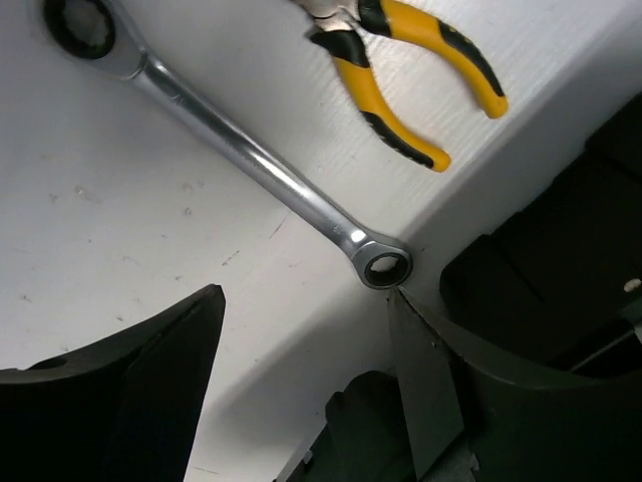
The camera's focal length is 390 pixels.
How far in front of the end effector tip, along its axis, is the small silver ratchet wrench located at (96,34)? Something like 92 mm.
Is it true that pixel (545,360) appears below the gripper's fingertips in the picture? Yes.
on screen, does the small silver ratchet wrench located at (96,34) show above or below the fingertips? In the image, the small silver ratchet wrench located at (96,34) is above the fingertips.
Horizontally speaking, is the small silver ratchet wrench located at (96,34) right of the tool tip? no
